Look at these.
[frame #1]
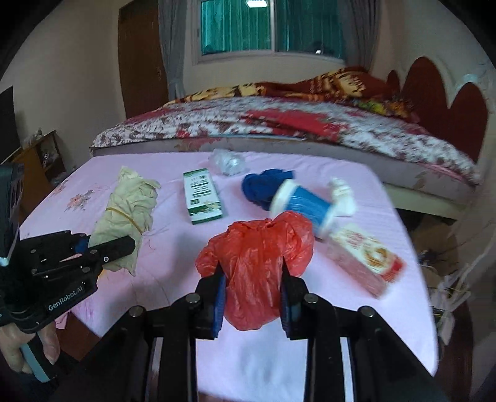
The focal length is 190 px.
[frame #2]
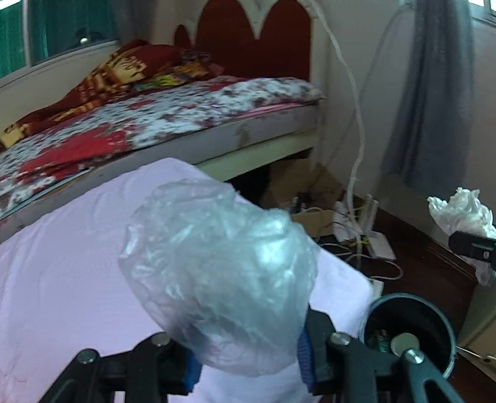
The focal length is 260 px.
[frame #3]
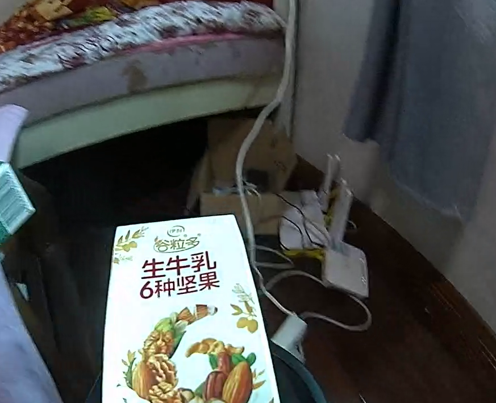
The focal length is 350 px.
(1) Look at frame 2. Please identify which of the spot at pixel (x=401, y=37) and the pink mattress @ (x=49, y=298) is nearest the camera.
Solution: pink mattress @ (x=49, y=298)
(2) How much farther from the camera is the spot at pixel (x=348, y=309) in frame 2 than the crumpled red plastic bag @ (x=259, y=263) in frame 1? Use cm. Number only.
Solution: 14.6
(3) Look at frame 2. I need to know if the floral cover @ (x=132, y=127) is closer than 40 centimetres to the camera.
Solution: No
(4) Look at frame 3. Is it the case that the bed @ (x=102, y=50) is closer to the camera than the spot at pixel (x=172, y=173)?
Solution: Yes
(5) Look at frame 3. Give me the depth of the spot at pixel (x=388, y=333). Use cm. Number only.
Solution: 67.4
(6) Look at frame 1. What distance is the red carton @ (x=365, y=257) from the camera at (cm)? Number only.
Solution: 20.1
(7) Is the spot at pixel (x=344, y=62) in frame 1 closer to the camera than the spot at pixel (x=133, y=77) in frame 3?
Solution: No
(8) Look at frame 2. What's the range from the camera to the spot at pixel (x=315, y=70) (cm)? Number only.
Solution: 95.3
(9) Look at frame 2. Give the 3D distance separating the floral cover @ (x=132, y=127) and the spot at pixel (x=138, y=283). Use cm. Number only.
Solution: 64.4
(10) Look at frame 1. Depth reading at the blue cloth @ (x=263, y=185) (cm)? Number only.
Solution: 30.6
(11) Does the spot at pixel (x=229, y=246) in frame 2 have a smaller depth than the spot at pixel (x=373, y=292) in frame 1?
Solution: Yes
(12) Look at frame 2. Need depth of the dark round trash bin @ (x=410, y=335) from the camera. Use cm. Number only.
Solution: 45.3
